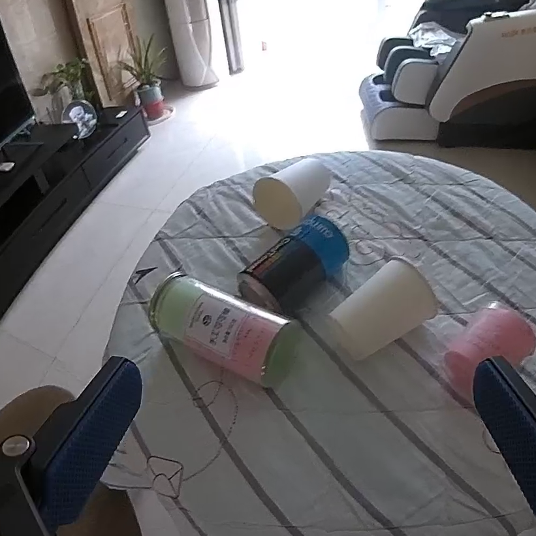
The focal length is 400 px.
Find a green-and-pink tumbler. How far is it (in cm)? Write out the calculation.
Pixel: (226, 330)
Opposite edges: (208, 360), (235, 297)
Span in the image = sqrt((235 - 208)^2 + (360 - 297)^2) = 69 px
Real span ≈ 6.2 cm
Distance = focal length * real span / span in the image = 400 * 6.2 / 69 = 35.9 cm
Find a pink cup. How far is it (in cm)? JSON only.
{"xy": [491, 346], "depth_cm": 30.9}
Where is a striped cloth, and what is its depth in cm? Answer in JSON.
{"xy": [366, 467], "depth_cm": 29.4}
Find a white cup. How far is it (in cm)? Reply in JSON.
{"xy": [382, 309], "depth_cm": 35.3}
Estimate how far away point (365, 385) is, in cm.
35.1
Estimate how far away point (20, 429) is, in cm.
55.9
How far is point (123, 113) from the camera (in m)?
1.928
